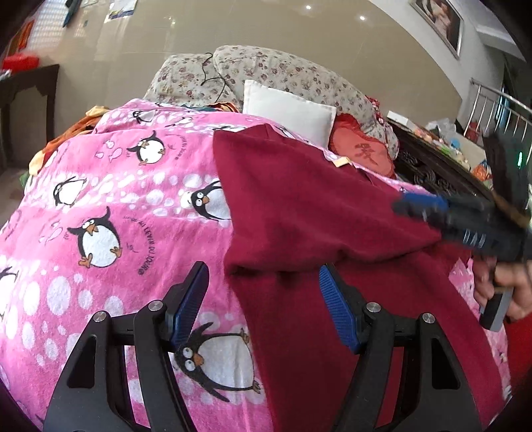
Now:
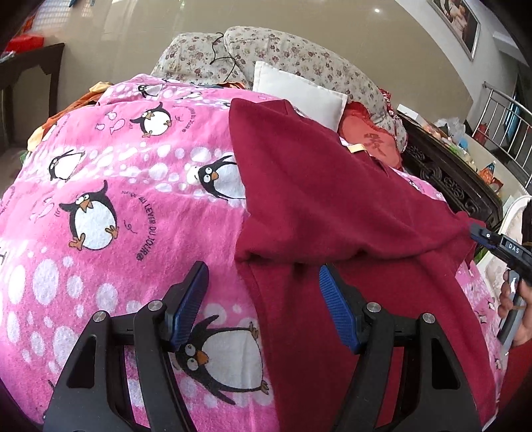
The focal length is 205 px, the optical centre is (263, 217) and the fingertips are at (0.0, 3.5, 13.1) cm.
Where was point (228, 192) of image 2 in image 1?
[219, 214]
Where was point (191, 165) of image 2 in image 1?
[184, 191]
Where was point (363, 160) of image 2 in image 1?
[348, 172]
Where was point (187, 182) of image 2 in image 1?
[181, 206]
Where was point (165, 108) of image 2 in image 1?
[158, 136]
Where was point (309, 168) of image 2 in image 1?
[290, 186]
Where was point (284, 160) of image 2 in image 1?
[266, 180]
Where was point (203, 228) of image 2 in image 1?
[197, 246]
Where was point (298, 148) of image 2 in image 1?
[280, 168]
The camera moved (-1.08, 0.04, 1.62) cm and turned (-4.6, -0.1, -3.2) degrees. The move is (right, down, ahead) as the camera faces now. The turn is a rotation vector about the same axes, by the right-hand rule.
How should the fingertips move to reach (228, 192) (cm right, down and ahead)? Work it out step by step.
In image 1: (219, 214)
Lens distortion: small
Corrected for the turn = (219, 214) rotated by (4.6, 0.1, 3.2) degrees = (220, 195)
Disparity in x = 220 - 228 = -8 px, too small to triangulate
Estimated depth ≈ 17.1 cm
Right of the camera = (x - centre x) · depth / focal length = (228 - 263) · 17.1 / 205 = -2.9 cm
Down from the camera = (y - centre y) · depth / focal length = (192 - 217) · 17.1 / 205 = -2.1 cm
From the fingertips = (right, down, depth) - fingertips = (-2.9, -2.1, 17.1) - (0.0, 3.5, 13.1) = (-2.9, -5.6, 4.0) cm
Is that point where the fingertips would close? no
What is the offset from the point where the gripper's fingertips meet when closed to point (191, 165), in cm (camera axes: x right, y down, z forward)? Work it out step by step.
In image 1: (184, 191)
Lens distortion: small
Corrected for the turn = (184, 191) rotated by (4.6, 0.1, 3.2) degrees = (185, 170)
Disparity in x = 185 - 191 = -6 px, too small to triangulate
Estimated depth ≈ 16.7 cm
Right of the camera ≈ -6.3 cm
Down from the camera ≈ -4.6 cm
From the fingertips = (right, down, depth) - fingertips = (-6.3, -4.6, 16.7) - (0.0, 3.5, 13.1) = (-6.3, -8.1, 3.6) cm
Is that point where the fingertips would close? no
